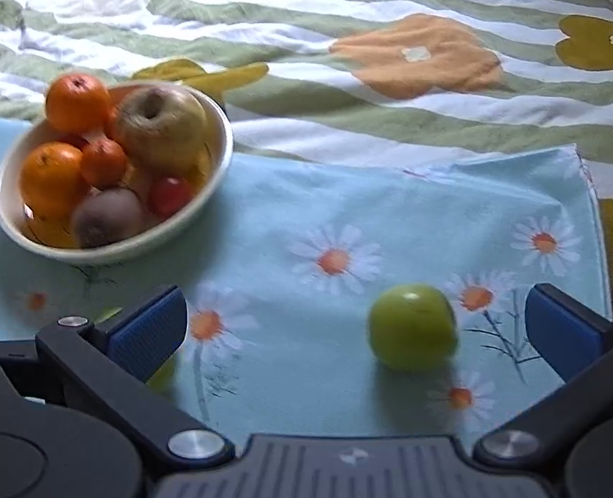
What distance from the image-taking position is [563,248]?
14.09 inches

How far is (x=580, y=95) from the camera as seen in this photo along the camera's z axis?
2.384 feet

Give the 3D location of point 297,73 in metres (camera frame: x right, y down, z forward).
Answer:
(-0.015, -0.263, 0.780)

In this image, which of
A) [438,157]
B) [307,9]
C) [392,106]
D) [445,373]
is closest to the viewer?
[445,373]

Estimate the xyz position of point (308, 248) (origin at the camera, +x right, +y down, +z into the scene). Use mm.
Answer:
(1, -1, 373)

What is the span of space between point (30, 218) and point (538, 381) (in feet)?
1.25

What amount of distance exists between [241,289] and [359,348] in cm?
8.7

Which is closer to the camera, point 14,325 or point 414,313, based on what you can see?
point 414,313

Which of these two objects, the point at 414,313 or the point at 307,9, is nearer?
the point at 414,313

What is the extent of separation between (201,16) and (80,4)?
0.32 m

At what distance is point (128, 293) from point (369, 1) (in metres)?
0.83

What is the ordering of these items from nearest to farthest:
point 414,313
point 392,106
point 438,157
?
point 414,313 < point 438,157 < point 392,106

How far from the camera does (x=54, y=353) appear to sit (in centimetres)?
8.2

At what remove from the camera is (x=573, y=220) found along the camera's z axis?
368 mm

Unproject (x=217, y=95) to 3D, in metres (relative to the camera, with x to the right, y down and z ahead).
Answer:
(-0.132, -0.220, 0.749)

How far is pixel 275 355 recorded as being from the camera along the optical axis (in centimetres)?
32.3

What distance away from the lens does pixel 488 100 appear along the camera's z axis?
74.5 centimetres

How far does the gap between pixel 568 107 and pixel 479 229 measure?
0.47 meters

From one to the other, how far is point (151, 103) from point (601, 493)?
0.39 meters

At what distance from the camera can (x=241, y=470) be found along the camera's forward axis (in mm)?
59

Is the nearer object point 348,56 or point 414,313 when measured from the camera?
point 414,313

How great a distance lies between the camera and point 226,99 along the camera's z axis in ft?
2.45

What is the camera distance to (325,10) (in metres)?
0.94
